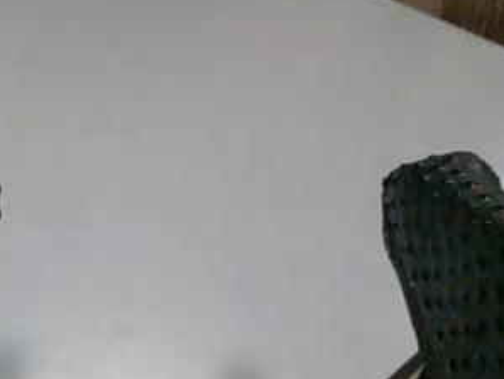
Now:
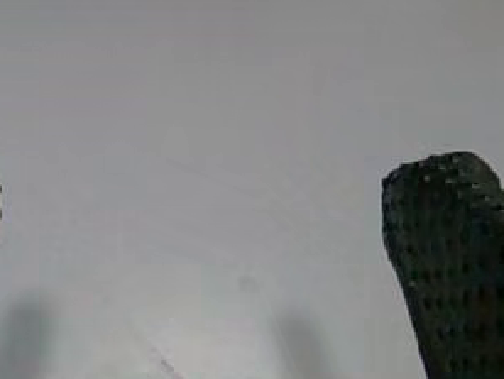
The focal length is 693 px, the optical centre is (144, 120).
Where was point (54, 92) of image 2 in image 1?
out of view
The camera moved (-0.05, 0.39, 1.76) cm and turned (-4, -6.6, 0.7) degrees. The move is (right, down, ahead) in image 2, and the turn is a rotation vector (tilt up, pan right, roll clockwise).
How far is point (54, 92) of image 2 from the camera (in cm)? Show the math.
In image 1: out of view, so can't triangulate
Depth ≈ 25.1 cm
